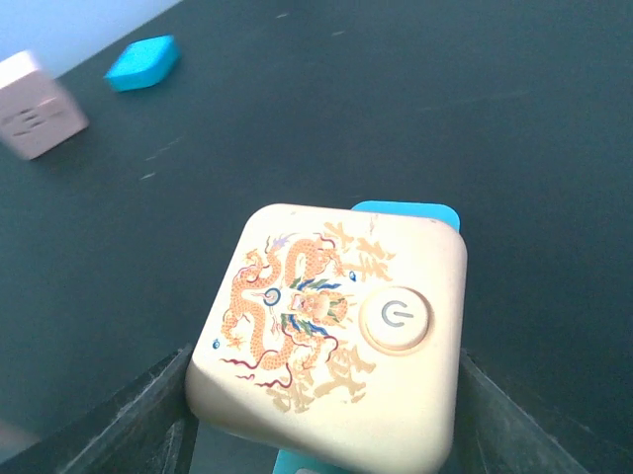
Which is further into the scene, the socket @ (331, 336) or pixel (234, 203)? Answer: Pixel (234, 203) is more distant.
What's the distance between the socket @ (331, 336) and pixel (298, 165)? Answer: Approximately 0.186 meters.
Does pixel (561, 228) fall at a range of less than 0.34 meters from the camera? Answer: Yep
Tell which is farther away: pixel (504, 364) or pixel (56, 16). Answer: Pixel (56, 16) is the farther one.
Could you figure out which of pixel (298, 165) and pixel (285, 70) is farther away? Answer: Pixel (285, 70) sits farther back.
